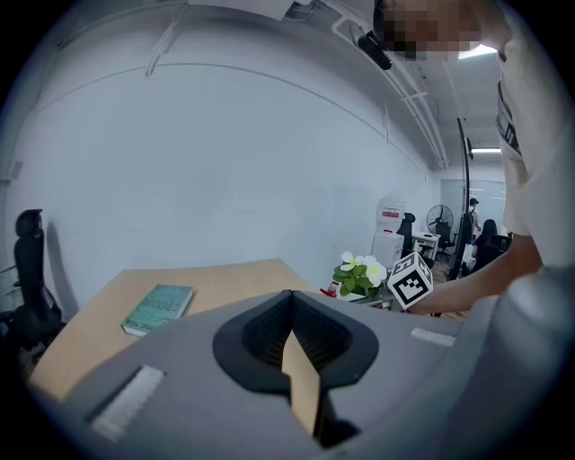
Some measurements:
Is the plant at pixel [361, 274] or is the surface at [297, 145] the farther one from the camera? the surface at [297, 145]
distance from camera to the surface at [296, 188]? approximately 92.4 centimetres
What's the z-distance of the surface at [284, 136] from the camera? approximately 82.1 centimetres
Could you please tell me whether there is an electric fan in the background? Yes, there is.
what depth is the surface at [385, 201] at approximately 135.4 centimetres
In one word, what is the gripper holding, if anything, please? Nothing
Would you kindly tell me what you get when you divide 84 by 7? Dividing 84 by 7 gives 12.
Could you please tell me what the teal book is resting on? The teal book is on the light wooden table.
